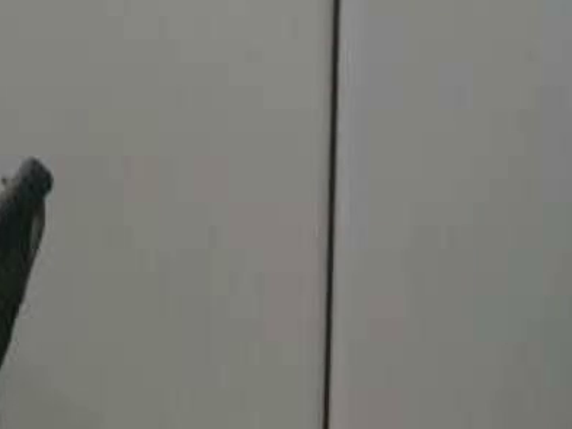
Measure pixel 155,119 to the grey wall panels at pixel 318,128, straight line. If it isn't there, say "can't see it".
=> 16.8 centimeters
